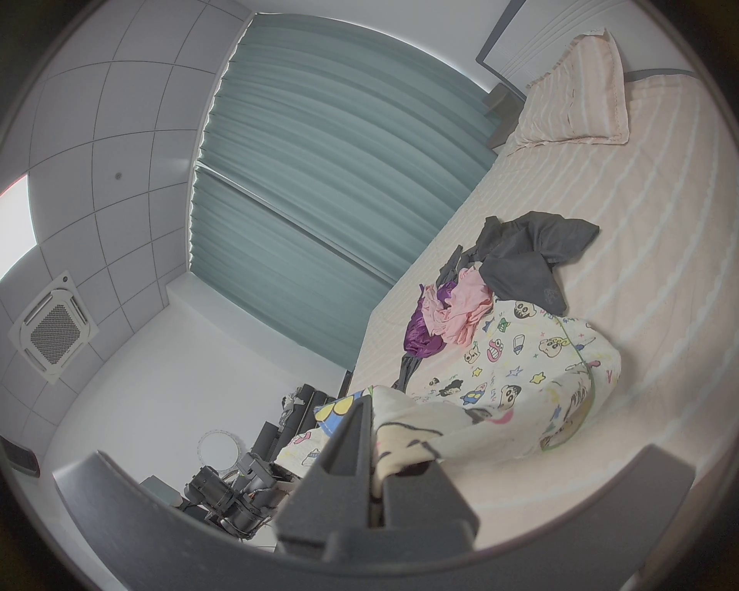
The real-world distance between the surface at column 344, row 162 and the surface at column 476, row 234 is approximately 1.2 m.
Along the camera's viewing axis, the surface at column 344, row 162 is 1.4 m out.
Judging by eye, the surface at column 238, row 237 is 1.9 m from the camera.
In the real scene, the surface at column 392, row 168 and the surface at column 228, row 304 are separated by 2.6 m, point to point.
From where the picture was taken, the surface at column 374, row 171 is about 1.4 m away.
Weighing the surface at column 228, row 304 against the surface at column 476, row 234 for camera distance, the nearer is the surface at column 476, row 234.
The depth of the surface at column 392, row 168 is 1.4 m.
Judging by eye, the surface at column 271, row 354 is 2.4 m from the camera.
